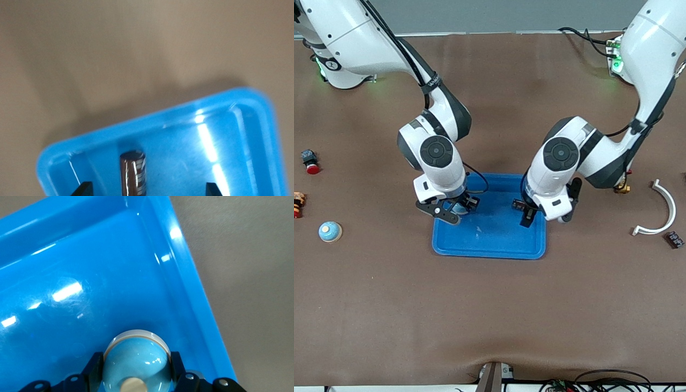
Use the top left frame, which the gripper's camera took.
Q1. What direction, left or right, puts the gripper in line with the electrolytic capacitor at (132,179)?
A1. Left

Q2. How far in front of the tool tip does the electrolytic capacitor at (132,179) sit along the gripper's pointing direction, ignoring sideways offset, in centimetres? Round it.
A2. 5 centimetres

